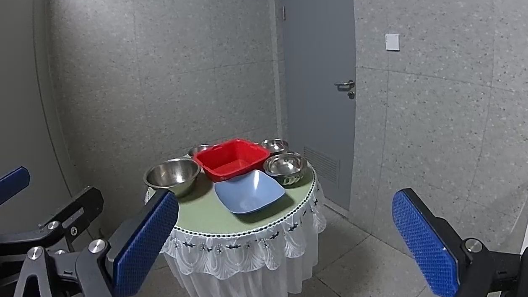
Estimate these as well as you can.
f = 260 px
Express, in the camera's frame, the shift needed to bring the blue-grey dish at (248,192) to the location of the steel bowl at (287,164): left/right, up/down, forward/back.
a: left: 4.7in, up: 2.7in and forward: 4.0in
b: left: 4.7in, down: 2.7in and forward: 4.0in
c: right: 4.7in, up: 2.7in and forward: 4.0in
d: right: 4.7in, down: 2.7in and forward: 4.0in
c
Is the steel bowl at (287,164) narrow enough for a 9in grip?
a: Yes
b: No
a
